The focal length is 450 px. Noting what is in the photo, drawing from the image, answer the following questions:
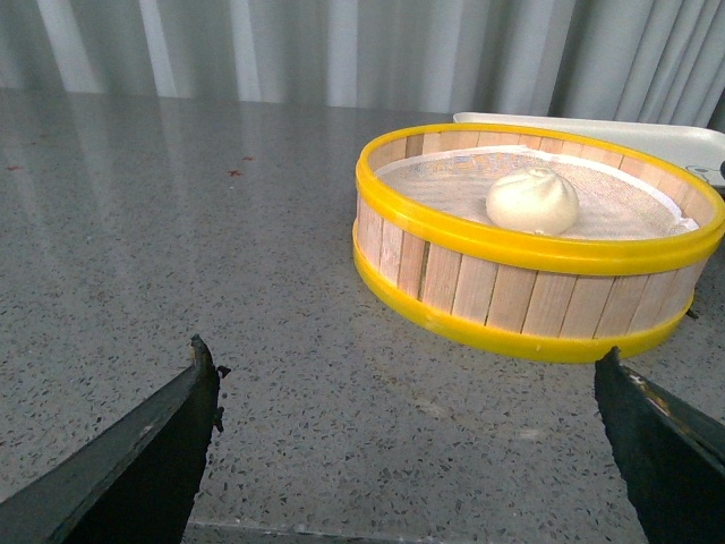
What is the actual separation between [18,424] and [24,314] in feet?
0.28

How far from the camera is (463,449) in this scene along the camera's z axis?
18.3 cm

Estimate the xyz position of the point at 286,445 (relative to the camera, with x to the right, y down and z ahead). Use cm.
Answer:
(-3.0, 6.7, 18.0)

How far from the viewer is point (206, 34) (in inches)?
27.88

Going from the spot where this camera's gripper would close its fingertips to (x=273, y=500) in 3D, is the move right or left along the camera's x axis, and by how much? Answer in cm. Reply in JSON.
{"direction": "left", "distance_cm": 4.1}

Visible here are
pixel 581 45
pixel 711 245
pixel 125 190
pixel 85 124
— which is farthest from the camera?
pixel 581 45

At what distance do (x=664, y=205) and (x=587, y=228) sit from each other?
58 mm

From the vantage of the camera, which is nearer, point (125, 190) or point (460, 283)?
point (460, 283)

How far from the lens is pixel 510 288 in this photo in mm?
214

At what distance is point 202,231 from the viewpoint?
0.34 m

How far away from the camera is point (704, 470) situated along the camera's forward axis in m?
0.07

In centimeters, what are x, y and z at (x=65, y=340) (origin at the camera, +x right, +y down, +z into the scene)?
(-15.1, 3.1, 22.8)

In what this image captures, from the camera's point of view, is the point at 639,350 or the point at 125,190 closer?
the point at 639,350

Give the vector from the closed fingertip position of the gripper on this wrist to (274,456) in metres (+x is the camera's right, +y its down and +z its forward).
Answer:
(-0.043, 0.048, 0.074)

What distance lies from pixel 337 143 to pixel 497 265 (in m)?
0.40

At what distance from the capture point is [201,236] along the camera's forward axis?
329 mm

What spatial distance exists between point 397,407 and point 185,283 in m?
0.15

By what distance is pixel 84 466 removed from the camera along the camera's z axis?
0.217ft

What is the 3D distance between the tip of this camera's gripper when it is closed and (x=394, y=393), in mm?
110

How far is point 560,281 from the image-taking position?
0.21 metres

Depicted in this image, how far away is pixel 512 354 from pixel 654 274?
0.07 meters

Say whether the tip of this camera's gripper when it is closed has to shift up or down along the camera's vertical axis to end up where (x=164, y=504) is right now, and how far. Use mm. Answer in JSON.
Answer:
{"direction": "down", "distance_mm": 18}

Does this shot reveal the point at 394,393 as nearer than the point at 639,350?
Yes

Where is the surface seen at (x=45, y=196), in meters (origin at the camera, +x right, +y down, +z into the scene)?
(-0.269, -0.070, 0.380)

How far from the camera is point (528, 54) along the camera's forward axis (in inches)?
26.78

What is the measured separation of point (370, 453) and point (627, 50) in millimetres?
739

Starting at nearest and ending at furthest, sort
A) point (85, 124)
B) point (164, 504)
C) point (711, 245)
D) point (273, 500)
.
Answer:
point (164, 504) → point (273, 500) → point (711, 245) → point (85, 124)
